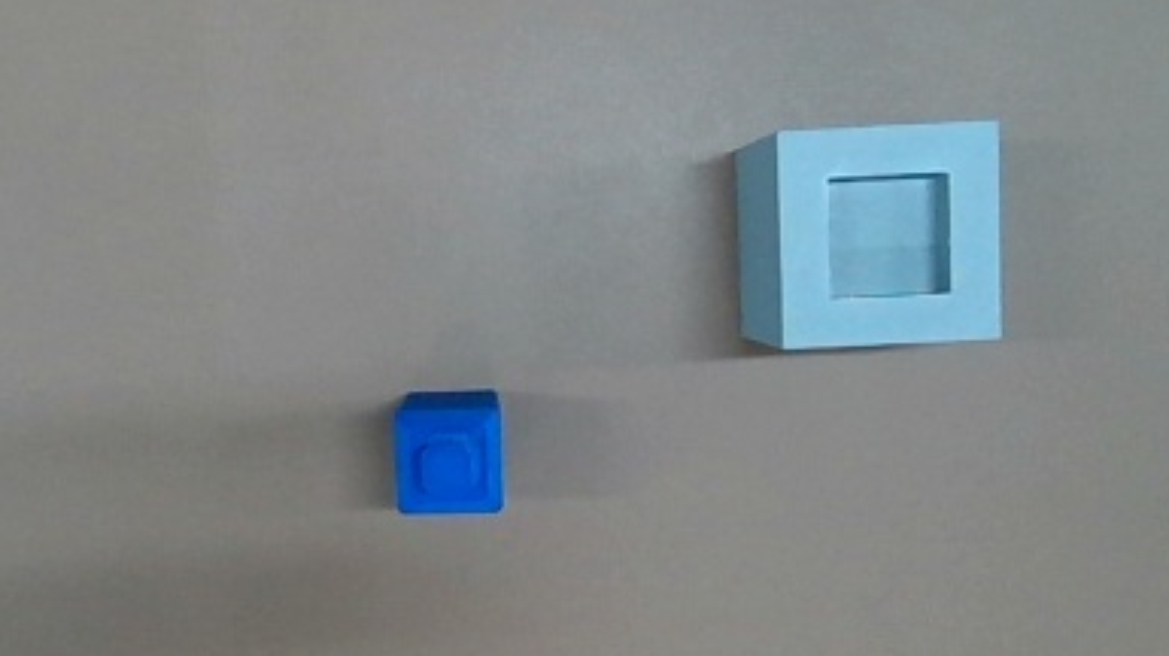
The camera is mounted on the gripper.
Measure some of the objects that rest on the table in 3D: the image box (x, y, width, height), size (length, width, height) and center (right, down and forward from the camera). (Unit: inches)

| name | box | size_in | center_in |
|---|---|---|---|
| blue cube | [735, 121, 267, 228] | [3.9, 3.5, 3.1] | [4.6, -1.6, 21.3] |
| blue cube | [395, 392, 109, 124] | [1.9, 1.9, 2.4] | [-2.4, 2.2, 21.3] |

